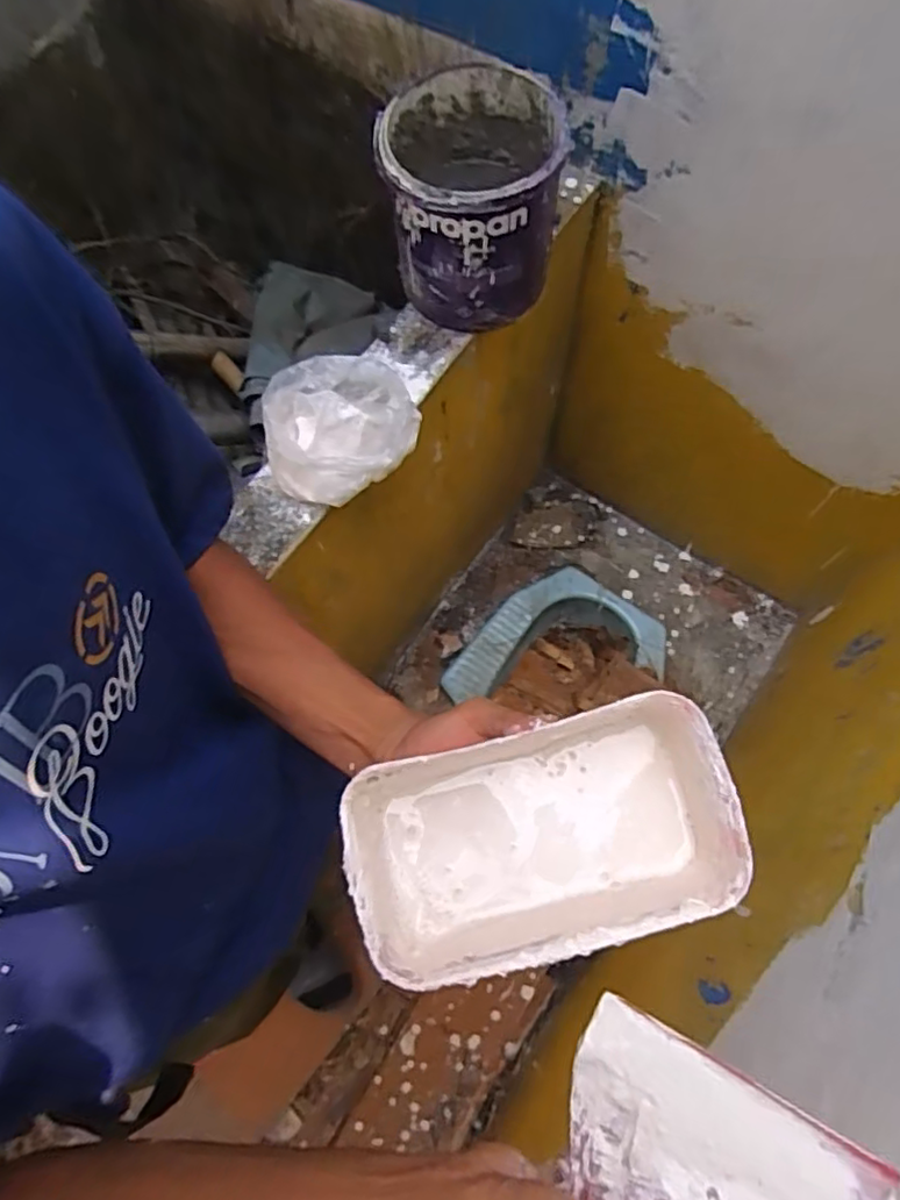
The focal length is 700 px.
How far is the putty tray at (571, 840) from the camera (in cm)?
36.5
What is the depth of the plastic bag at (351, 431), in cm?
73.8
